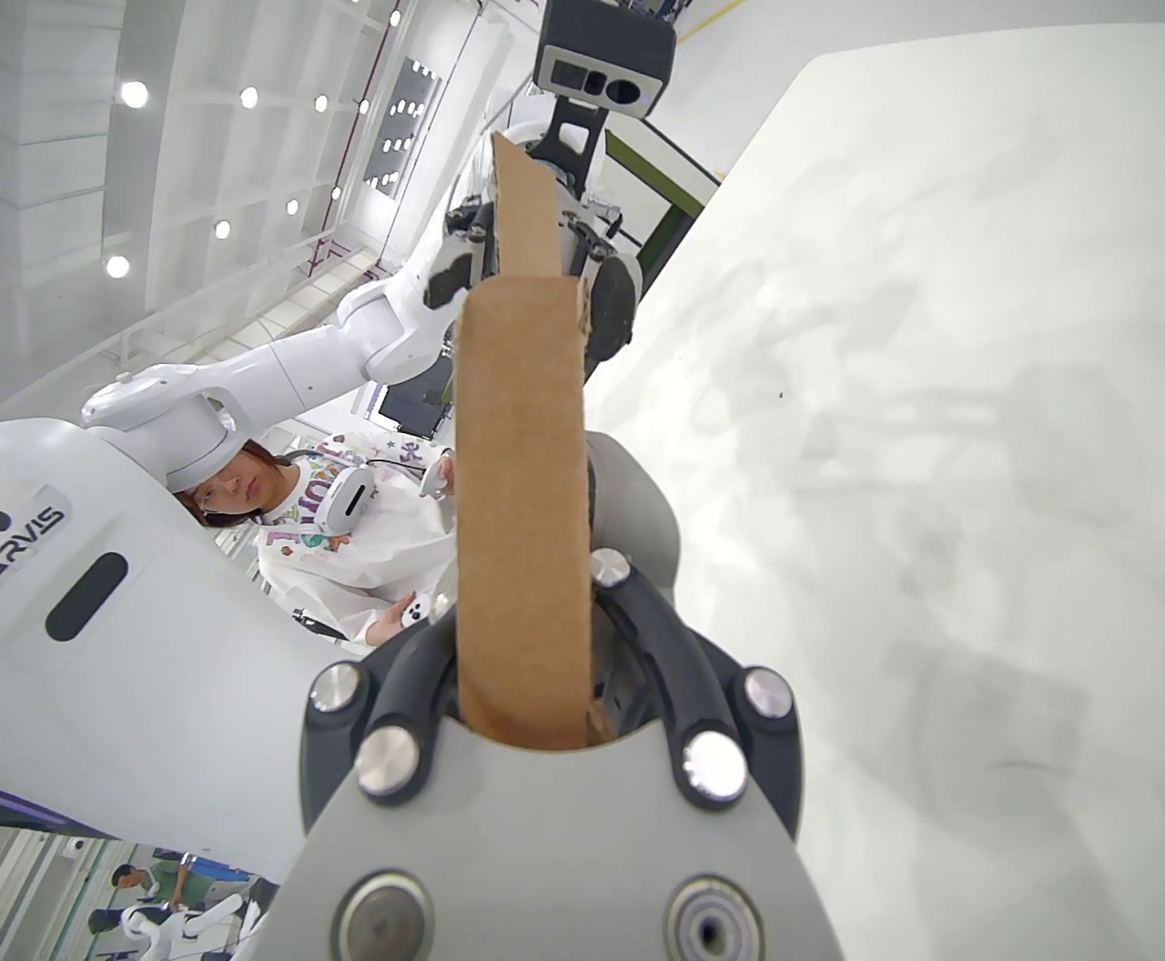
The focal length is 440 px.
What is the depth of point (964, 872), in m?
0.140
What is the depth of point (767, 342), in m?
0.369
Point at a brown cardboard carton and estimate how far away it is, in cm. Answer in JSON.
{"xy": [523, 535], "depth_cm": 7.5}
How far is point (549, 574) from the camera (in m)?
0.075
